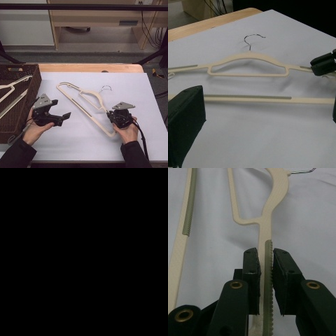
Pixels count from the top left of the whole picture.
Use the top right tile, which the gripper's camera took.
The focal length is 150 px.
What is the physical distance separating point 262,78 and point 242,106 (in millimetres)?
81

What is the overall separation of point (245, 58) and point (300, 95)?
0.144 m

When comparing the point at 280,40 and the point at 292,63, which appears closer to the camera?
the point at 292,63

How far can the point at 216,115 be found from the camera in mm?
244

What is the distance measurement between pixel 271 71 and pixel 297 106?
0.100 m

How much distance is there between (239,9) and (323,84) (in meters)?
1.320

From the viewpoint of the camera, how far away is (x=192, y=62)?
1.072ft

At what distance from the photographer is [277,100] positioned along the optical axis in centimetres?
27.3

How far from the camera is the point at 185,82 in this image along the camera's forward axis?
284 mm

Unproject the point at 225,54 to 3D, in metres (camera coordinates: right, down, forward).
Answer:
(-0.063, -0.070, 0.357)

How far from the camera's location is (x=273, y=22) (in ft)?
1.659

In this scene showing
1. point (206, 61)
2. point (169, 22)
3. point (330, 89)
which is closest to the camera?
point (330, 89)

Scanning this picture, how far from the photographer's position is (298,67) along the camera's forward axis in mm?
302

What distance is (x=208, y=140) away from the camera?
0.214 meters

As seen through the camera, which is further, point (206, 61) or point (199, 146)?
point (206, 61)

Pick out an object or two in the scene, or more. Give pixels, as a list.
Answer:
- hanger (245, 98)

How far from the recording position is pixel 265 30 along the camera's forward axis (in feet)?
1.513

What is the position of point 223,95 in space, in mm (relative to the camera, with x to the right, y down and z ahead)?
(-52, 21, 272)
